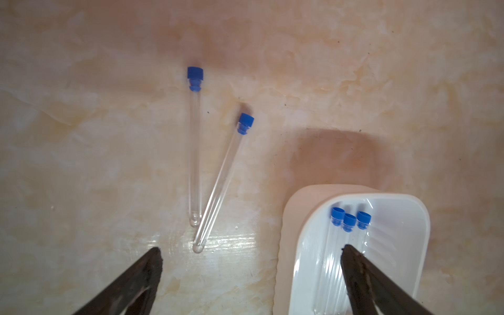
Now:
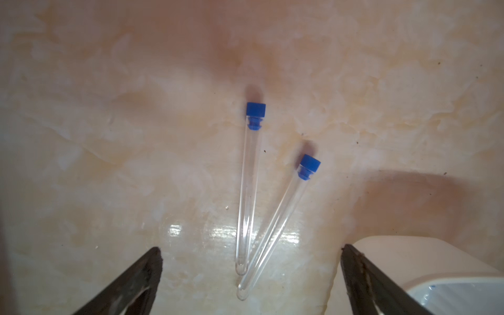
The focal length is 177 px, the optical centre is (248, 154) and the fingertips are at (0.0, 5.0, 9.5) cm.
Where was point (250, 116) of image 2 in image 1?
[190, 79]
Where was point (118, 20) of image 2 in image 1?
out of view
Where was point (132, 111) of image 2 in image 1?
[87, 77]
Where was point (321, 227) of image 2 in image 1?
[265, 181]
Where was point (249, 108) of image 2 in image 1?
[189, 72]
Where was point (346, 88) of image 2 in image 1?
[270, 59]
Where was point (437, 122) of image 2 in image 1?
[346, 88]
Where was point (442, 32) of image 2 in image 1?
[336, 19]
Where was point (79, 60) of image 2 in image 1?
[36, 32]
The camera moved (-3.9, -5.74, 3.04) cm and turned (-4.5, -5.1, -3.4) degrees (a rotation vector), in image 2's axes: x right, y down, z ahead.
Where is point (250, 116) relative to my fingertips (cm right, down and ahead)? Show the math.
In image 1: (190, 79)
Lens distortion: small
Corrected for the turn = (190, 79) rotated by (4.5, 5.1, 3.4) degrees = (210, 61)
Shift in y = 61 - 116 = -55 px
Pixels from centre = 61 - 154 = -93 px
Depth = (focal length * move down - pixels from centre * move ahead) / shift = (177 * (-5.74) - (-93) * 3.04) / (-55) = (-1015.98 - (-282.72)) / (-55) = -733.26 / (-55) = 13.3 cm
Right of the camera ≈ 0.1 cm
Down from the camera ≈ -2.7 cm
From the fingertips = (right, down, depth) - fingertips = (0.1, -2.7, 13.3) - (0.0, 5.0, 9.5) = (0.1, -7.7, 3.8) cm
Is that point where the fingertips would close? no
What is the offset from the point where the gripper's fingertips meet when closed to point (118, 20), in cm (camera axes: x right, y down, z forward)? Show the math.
In image 1: out of view, so can't triangulate
Depth ≈ 12.7 cm
Right of the camera ≈ -9.4 cm
Down from the camera ≈ -9.1 cm
From the fingertips = (right, down, depth) - fingertips = (-9.4, -9.1, 12.7) - (0.0, 5.0, 9.5) = (-9.4, -14.1, 3.2) cm
Is that point where the fingertips would close? no
